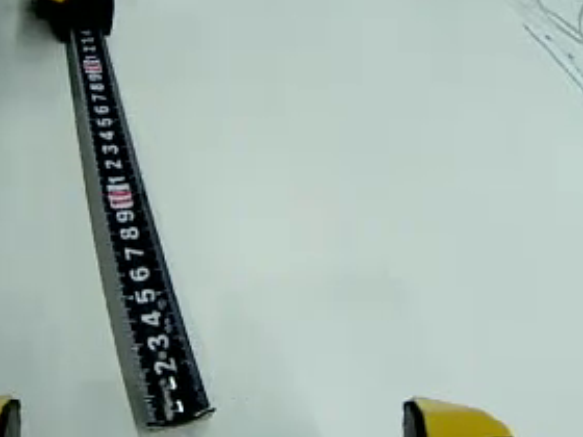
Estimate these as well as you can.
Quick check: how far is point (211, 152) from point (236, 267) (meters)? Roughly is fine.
around 0.07 m
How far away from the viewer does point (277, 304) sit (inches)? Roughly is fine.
around 8 in
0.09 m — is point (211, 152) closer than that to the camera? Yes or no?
no
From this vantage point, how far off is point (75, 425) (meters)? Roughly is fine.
around 0.14 m
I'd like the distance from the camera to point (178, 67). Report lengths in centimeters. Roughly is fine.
around 26 cm
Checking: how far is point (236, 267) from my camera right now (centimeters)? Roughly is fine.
around 20 cm
